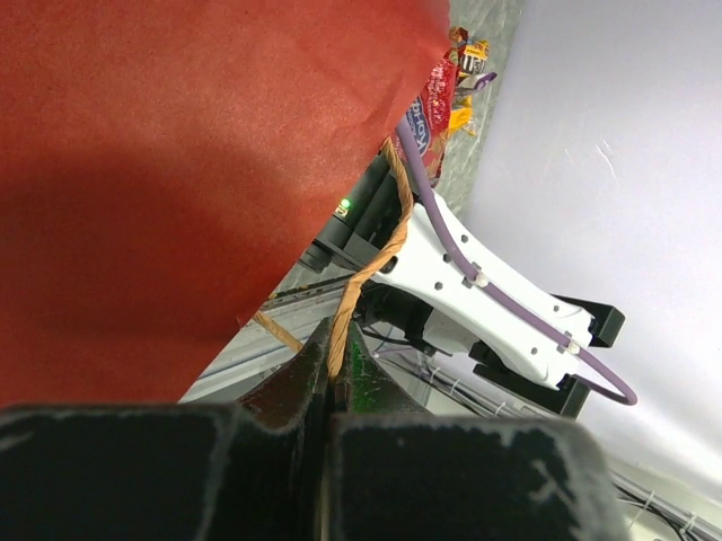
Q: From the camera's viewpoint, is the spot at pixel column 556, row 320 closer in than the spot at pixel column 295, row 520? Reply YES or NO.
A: NO
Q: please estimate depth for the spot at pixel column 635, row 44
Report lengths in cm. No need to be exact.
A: 70 centimeters.
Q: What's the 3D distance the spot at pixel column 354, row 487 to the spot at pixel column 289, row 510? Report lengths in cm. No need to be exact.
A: Around 4 centimeters, point to point.
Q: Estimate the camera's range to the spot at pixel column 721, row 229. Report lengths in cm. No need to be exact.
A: I'd estimate 68 centimeters.
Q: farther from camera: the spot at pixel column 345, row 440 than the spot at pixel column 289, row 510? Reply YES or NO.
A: NO
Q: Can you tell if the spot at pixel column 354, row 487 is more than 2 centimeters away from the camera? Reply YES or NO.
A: YES
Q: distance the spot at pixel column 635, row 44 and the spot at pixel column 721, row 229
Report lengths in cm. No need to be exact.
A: About 32 centimeters, straight-line.
